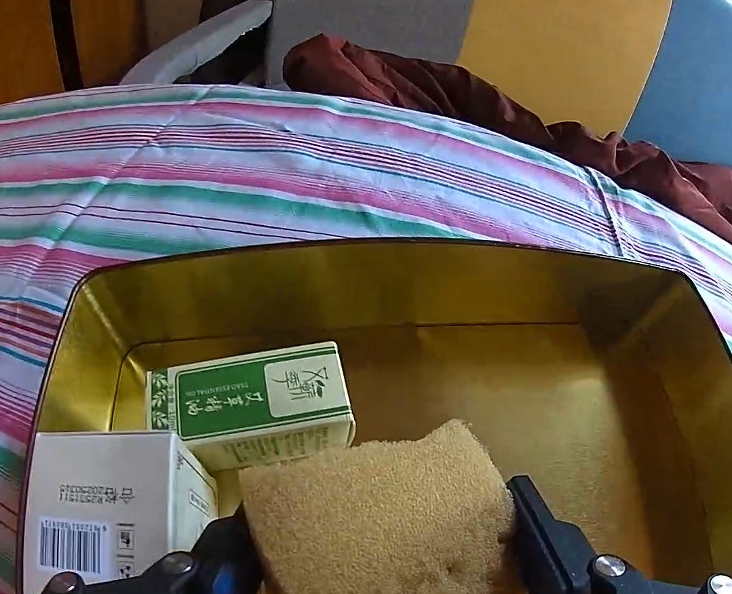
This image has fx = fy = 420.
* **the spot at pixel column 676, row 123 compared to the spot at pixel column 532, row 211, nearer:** spot at pixel column 532, row 211
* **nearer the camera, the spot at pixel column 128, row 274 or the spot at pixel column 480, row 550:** spot at pixel column 480, row 550
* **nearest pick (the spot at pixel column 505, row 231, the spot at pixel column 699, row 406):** spot at pixel column 699, row 406
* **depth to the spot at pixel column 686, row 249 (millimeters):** 276
